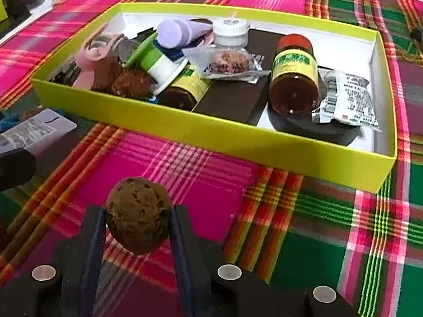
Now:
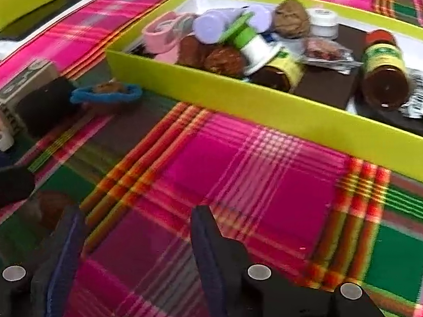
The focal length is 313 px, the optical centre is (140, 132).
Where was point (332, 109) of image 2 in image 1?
[231, 123]
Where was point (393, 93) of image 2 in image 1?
[301, 100]
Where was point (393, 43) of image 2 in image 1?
[306, 46]
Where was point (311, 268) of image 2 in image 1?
hidden
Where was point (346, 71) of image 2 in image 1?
[255, 80]
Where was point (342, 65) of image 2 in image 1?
[250, 75]
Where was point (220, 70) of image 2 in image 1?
[124, 93]
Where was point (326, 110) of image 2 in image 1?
[224, 125]
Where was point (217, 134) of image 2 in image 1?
[128, 152]
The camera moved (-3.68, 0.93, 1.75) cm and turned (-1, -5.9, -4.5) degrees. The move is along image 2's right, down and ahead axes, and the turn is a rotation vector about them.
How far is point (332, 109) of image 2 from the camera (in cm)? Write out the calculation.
Same point in image 1: (231, 123)
Lens distortion: too large to triangulate
Depth: about 14.8 cm
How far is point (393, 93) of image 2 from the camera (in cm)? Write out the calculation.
Same point in image 1: (301, 100)
Lens distortion: too large to triangulate
Depth: about 13.9 cm
